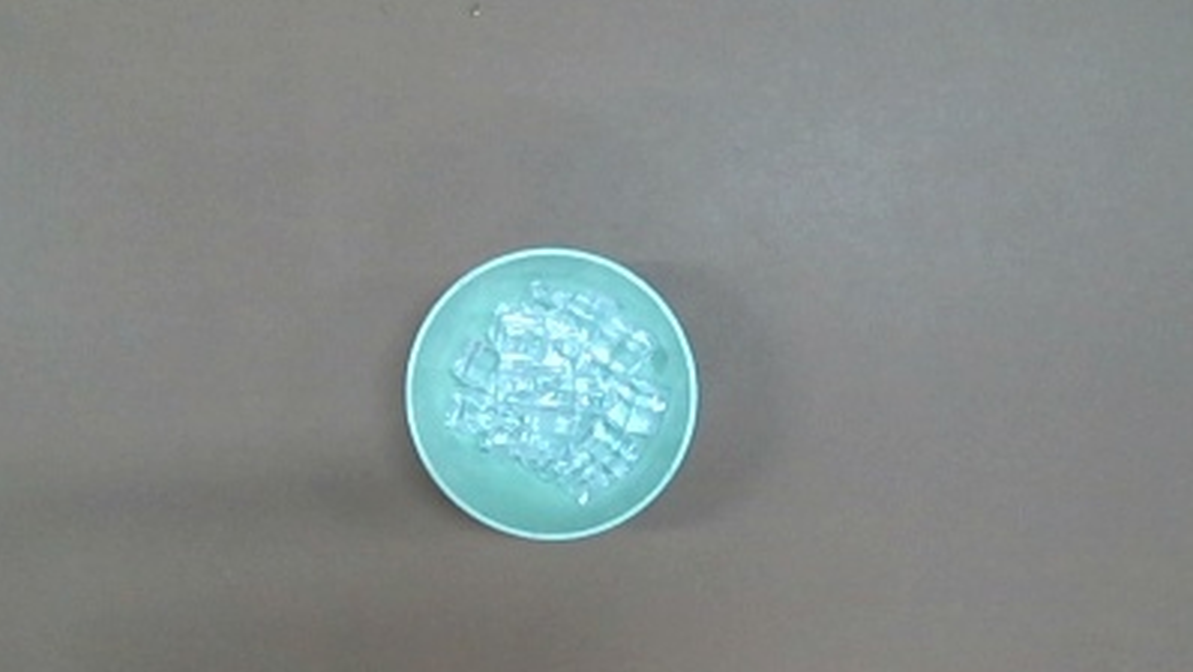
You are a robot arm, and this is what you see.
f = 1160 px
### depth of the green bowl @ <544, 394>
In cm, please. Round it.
56 cm

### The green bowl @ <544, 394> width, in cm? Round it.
14 cm

